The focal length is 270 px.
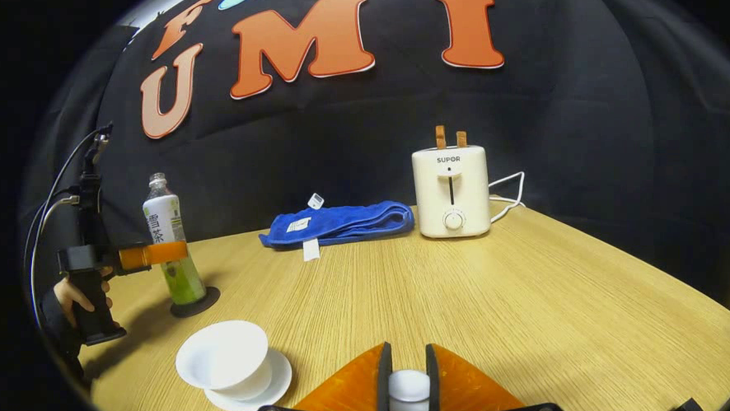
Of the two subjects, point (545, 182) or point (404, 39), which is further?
point (545, 182)

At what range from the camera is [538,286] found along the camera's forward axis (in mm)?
238

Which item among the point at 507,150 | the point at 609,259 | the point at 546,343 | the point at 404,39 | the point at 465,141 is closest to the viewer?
the point at 546,343

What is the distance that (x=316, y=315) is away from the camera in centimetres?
27.6

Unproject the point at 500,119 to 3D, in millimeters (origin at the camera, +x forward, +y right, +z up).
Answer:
(598, 344, 271)

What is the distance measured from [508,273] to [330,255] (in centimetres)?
30.4

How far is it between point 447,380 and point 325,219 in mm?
508

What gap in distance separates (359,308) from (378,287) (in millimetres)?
49

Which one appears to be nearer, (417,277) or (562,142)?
(417,277)

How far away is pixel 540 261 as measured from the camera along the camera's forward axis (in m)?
0.292

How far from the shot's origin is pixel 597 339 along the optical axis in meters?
0.128

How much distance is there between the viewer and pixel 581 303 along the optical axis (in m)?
0.183

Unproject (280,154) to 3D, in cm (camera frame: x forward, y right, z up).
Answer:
(64.8, -21.9, 15.2)

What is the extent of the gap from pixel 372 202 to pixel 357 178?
0.081m

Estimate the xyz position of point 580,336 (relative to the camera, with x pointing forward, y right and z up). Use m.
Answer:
(0.142, 0.182, -0.123)

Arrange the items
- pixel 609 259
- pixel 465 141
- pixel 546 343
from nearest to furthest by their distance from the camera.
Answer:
pixel 546 343 < pixel 609 259 < pixel 465 141

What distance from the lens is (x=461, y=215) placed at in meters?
0.415

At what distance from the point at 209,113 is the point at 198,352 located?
27.58 inches

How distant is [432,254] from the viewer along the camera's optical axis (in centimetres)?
39.3

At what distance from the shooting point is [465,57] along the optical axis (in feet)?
1.778

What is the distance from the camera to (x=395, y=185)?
0.666 metres

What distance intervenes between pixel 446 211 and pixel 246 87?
60.5cm

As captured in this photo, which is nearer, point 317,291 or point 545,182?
point 317,291
